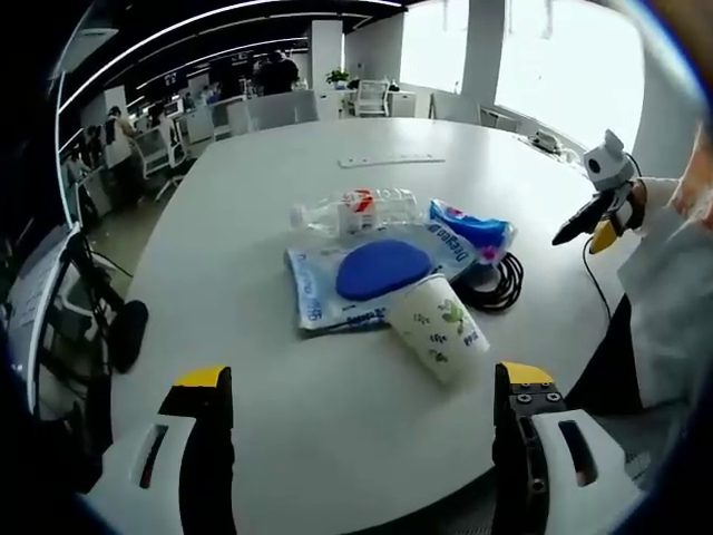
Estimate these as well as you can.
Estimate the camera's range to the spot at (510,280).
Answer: It's roughly 26.2 cm from the lens.
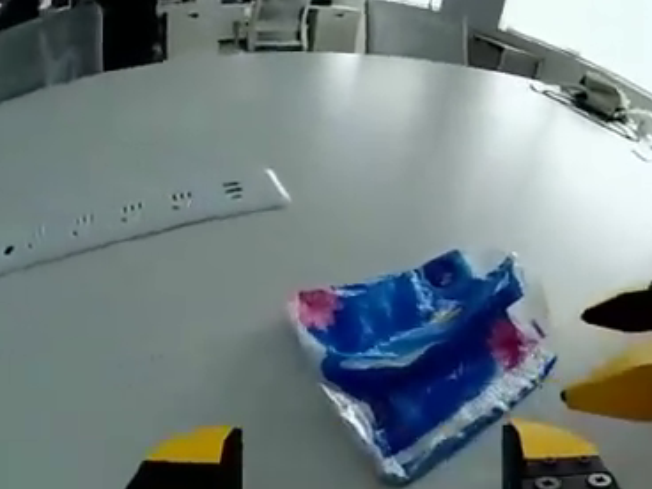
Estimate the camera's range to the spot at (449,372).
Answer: It's roughly 17.6 cm from the lens.
